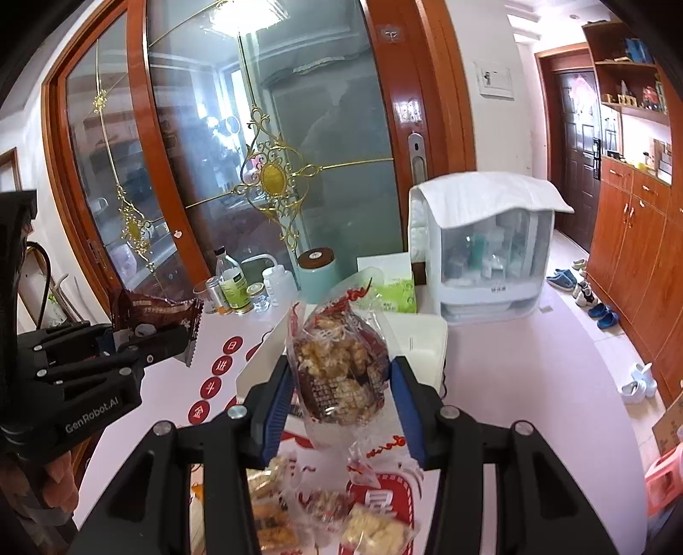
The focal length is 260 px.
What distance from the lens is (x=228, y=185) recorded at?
597 mm

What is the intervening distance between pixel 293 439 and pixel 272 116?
0.67 m

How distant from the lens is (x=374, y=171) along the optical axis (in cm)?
55.3

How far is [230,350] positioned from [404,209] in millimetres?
540

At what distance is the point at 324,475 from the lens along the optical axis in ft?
1.04

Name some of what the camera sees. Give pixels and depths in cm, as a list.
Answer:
- tray (423, 342): 46.8 cm
- brown packet (158, 314): 15.1 cm

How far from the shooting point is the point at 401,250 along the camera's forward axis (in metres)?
0.67

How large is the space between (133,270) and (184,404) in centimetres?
120.3

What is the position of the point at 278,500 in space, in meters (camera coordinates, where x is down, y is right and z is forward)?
(0.272, -0.084, 0.257)

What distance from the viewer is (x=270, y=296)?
2.248 ft

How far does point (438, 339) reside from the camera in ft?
1.45

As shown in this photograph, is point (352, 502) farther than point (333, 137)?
No

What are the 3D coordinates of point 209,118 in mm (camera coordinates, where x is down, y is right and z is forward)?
(-446, -339, 491)

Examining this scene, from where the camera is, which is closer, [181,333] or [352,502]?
[181,333]

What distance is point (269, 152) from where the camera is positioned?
54.1 centimetres

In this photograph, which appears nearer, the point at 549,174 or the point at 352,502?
the point at 352,502

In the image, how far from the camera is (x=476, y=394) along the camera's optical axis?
1.237ft

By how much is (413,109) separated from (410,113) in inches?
0.48
